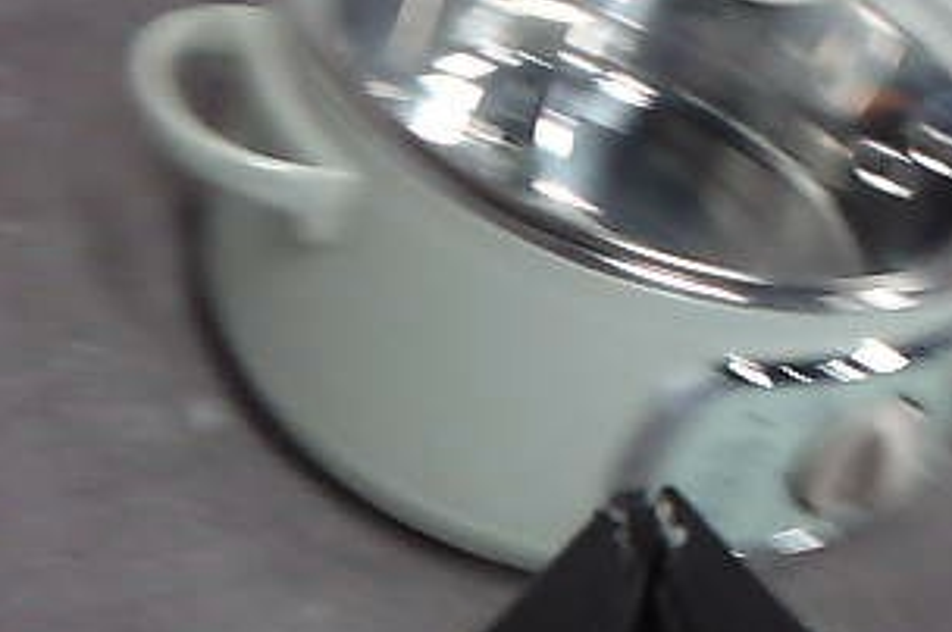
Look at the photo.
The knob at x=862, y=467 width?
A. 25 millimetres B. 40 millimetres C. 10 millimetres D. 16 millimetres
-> B
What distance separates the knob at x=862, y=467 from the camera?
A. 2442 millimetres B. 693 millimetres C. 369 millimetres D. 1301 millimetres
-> C
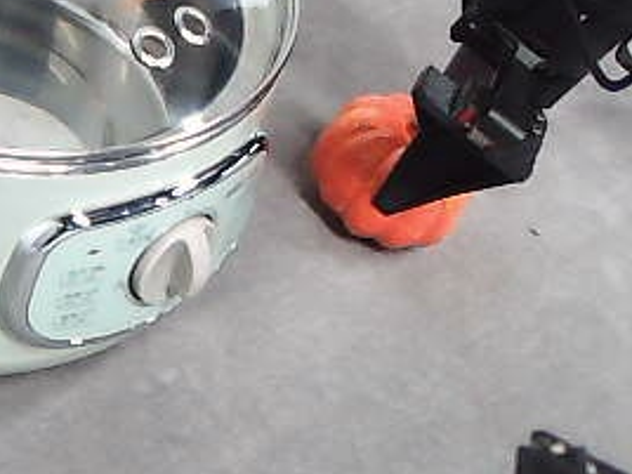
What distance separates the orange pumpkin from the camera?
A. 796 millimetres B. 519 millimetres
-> B
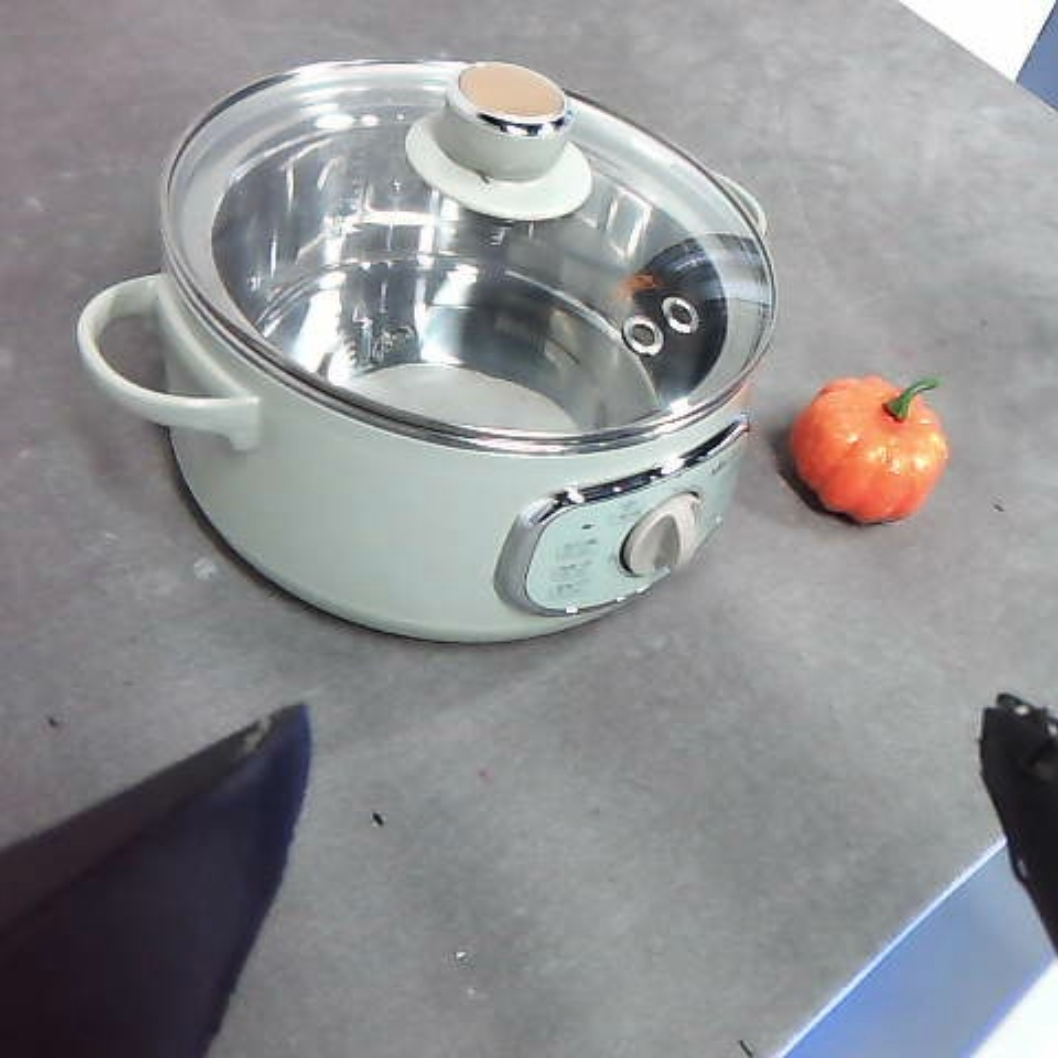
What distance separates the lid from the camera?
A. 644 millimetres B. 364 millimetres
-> B
